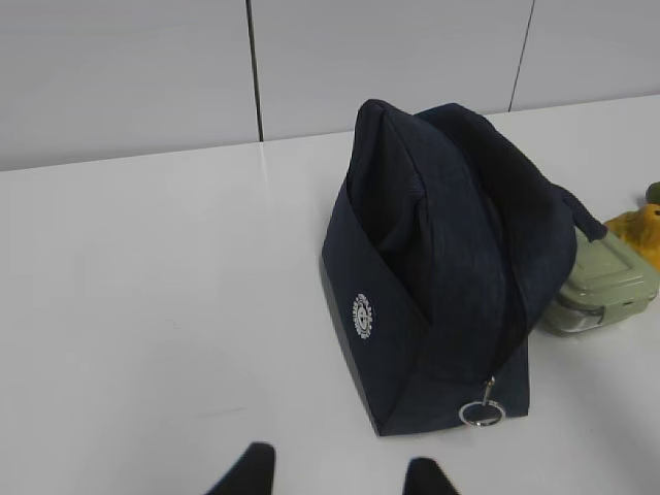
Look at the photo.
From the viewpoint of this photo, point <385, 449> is 34.9 centimeters away.
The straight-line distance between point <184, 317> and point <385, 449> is 19.8 centimeters.
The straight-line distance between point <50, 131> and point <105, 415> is 35.9 centimeters.
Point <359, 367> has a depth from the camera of 37.1 centimeters.
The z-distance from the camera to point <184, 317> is 43.4 centimeters.
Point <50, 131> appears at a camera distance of 58.3 centimeters.
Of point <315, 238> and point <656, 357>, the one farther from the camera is point <315, 238>.
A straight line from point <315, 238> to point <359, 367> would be 15.5 centimeters long.
